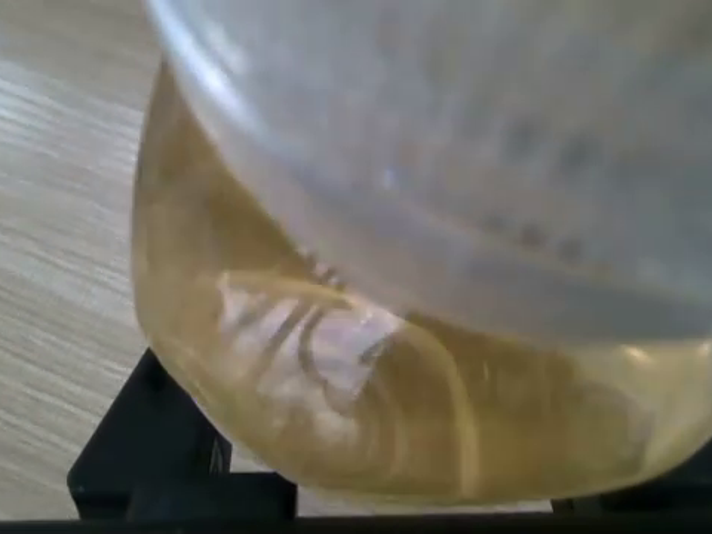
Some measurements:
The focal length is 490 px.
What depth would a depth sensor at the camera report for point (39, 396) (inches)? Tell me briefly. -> About 7.4 in from the camera.
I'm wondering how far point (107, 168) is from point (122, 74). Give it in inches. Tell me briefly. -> About 1.9 in.
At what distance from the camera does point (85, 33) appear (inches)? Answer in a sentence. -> It's about 9.0 in away.
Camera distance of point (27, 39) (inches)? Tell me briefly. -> 9.0 in from the camera.
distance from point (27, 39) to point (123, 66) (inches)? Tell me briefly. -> 2.2 in or so.
